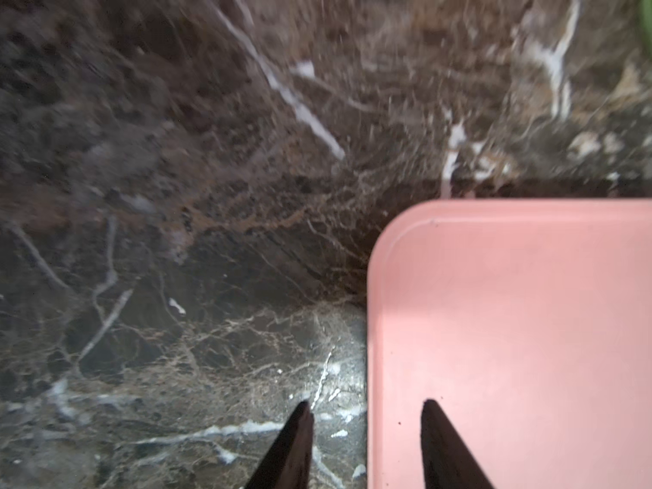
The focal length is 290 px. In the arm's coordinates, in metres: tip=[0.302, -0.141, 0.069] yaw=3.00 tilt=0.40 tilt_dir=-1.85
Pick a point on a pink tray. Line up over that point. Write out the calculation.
Pink tray: at (586, 326)
Going straight down, the gripper lands at: (353, 346)
Offset right in the image ~ 0.124 m
Offset up in the image ~ 0.010 m
Image right, in the arm's axes = (cos(yaw), sin(yaw)) = (cos(3.00), sin(3.00)) = (-0.990, 0.141)
Image up, in the arm's axes = (-sin(yaw), cos(yaw)) = (-0.141, -0.990)
Move = offset right * image right + offset up * image up = 0.124 * (-0.990, 0.141) + 0.010 * (-0.141, -0.990) = (-0.124, 0.008) m
Target = tip + move = (0.302, -0.141) + (-0.124, 0.008) = (0.178, -0.133) m
Distance to move = sqrt((-0.124)**2 + 0.008**2) = 0.124 m
Lined up to begin with (within 0.02 m)? 0.124 >= 0.02, so no
